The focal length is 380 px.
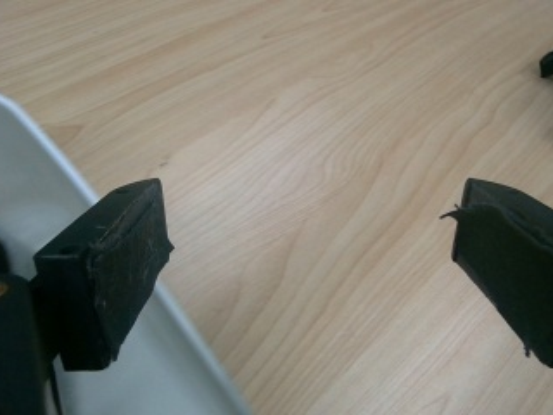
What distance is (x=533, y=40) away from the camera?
390 millimetres

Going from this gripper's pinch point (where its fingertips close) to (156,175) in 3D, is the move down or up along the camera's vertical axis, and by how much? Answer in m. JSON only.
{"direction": "up", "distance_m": 0.024}

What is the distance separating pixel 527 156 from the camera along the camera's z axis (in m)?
0.31

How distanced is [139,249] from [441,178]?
0.26 metres

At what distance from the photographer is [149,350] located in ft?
0.69

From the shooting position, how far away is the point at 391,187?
0.28m

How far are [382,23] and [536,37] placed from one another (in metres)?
0.17

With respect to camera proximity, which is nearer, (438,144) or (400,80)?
(438,144)

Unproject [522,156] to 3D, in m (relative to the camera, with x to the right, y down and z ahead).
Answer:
(0.208, -0.043, 0.309)

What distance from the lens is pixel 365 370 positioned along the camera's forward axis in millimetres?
216

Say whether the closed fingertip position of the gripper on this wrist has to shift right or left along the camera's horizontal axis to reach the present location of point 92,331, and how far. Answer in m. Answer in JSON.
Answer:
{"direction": "left", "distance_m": 0.047}

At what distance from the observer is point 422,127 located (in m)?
0.31

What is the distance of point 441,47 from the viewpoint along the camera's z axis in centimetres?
36.6

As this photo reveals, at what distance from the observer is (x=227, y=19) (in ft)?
1.15

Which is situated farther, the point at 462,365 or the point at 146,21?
the point at 146,21

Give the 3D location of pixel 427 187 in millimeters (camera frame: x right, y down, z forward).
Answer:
(115, -15, 282)

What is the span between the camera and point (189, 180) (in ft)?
0.86

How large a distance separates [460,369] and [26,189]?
276 millimetres

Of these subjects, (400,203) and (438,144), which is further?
(438,144)

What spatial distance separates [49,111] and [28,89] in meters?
0.03

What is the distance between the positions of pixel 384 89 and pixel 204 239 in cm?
20.7

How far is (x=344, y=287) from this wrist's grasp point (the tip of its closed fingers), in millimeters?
140

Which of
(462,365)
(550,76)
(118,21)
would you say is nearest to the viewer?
(462,365)

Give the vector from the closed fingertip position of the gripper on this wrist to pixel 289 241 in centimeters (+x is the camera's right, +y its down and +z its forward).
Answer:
(-0.4, 2.0, 13.9)

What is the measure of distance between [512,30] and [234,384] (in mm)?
443

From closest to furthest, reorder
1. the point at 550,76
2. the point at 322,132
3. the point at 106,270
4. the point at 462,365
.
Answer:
the point at 106,270 → the point at 462,365 → the point at 322,132 → the point at 550,76

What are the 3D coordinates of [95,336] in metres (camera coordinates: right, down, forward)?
(-0.033, 0.024, 0.070)
